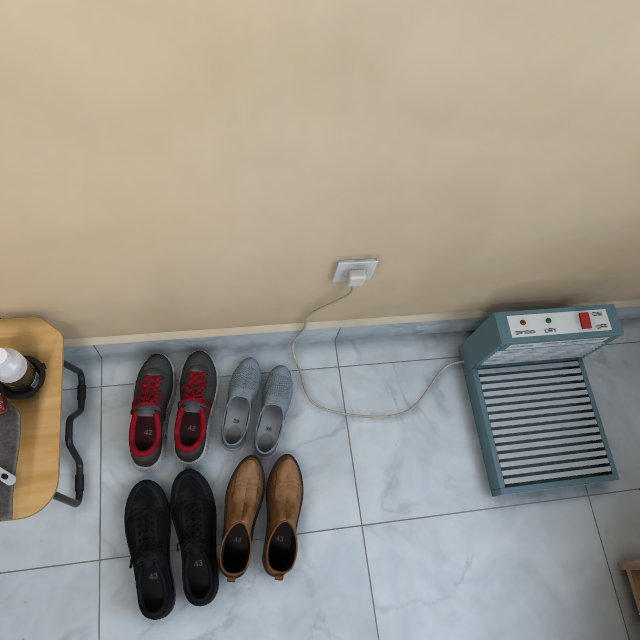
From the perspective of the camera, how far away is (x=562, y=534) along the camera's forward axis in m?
1.46

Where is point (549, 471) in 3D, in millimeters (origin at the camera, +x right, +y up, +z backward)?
(590, -389, -1503)

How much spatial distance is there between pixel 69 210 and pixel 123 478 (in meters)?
0.72

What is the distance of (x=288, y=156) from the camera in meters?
0.84

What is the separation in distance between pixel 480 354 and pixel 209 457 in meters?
0.72

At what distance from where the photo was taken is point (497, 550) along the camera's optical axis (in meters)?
1.42

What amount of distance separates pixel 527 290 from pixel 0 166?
116.1 centimetres

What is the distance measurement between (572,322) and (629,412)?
40.6 cm

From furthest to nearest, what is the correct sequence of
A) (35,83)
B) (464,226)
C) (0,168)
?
(464,226) → (0,168) → (35,83)

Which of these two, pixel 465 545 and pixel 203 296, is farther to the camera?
pixel 465 545

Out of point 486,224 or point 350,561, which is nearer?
point 486,224

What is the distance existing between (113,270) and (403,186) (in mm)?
552

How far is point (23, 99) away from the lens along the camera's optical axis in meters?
0.69

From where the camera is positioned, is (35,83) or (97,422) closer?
(35,83)

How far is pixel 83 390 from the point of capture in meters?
1.42

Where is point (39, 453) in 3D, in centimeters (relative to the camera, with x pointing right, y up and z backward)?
(-53.4, -25.4, -111.3)

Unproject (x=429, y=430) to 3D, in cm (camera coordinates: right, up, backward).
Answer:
(28.4, -28.6, -151.4)

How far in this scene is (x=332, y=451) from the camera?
1460mm

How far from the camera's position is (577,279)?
142.4 cm

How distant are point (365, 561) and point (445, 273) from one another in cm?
69.5

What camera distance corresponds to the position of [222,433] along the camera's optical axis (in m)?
1.37

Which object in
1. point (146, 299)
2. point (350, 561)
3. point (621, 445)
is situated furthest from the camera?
point (621, 445)

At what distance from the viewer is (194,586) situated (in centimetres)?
127.5
